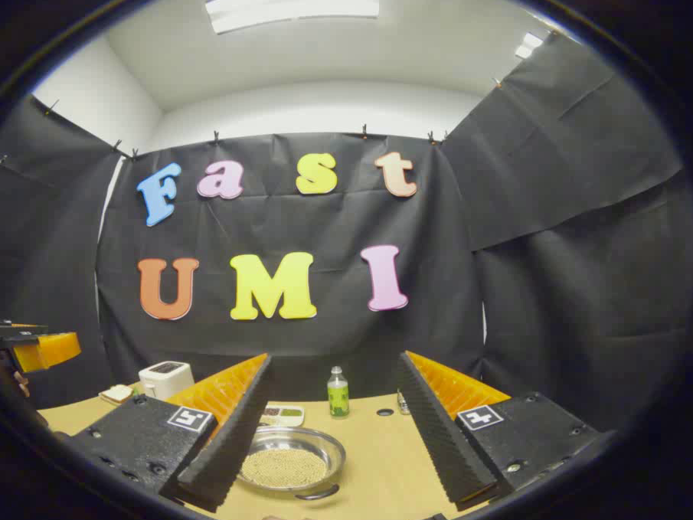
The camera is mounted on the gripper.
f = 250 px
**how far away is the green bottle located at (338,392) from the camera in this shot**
Somewhere near 61.0 cm.

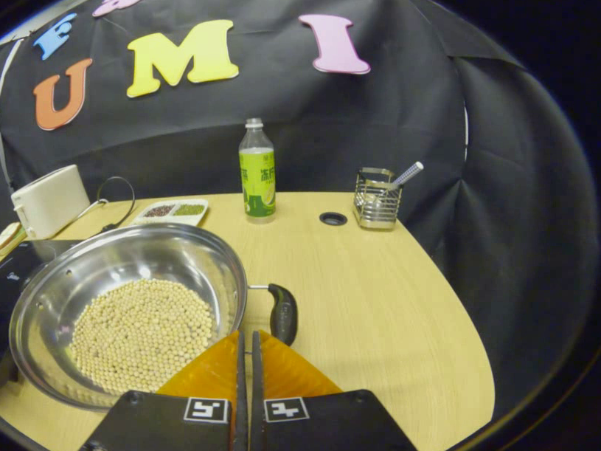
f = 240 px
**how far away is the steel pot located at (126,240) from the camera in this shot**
Somewhere near 26.7 cm.

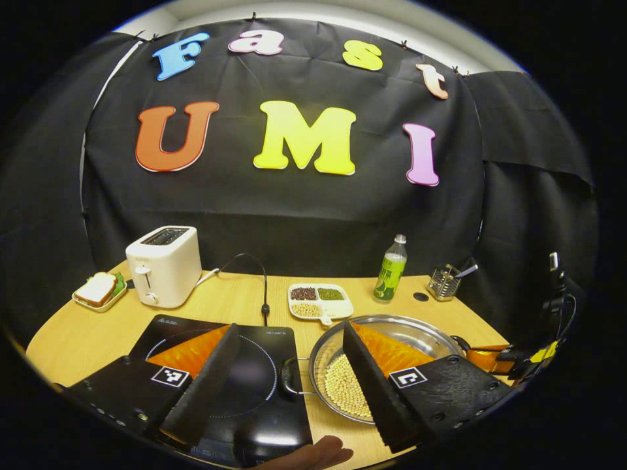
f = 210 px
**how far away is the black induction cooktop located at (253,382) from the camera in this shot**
Somewhere near 20.9 cm.

